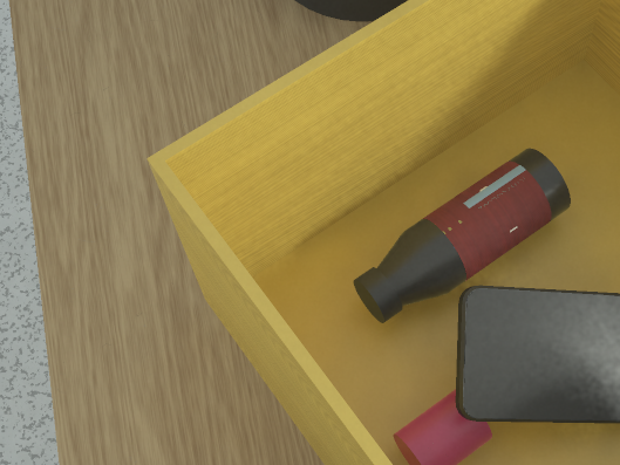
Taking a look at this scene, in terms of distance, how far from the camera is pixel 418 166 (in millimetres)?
653

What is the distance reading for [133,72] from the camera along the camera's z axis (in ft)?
2.31

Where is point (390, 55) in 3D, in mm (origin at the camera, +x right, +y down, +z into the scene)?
(41, -89, 524)

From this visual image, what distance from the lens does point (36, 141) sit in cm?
68.4

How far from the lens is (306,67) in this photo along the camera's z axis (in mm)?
491

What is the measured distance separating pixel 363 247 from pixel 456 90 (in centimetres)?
11.0

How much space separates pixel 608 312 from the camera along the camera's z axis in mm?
559

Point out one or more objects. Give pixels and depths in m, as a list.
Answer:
- bottle (465, 234): 0.585 m
- phone (578, 356): 0.552 m
- cylinder (440, 439): 0.546 m

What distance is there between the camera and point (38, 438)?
136.7 cm

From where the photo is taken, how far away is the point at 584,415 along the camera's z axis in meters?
0.55

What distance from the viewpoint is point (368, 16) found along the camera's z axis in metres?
0.70

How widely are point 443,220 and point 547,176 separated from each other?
6.8cm

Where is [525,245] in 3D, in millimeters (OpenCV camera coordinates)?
(131, 8, 627)

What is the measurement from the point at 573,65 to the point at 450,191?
0.412 ft

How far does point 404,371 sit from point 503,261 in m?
0.09
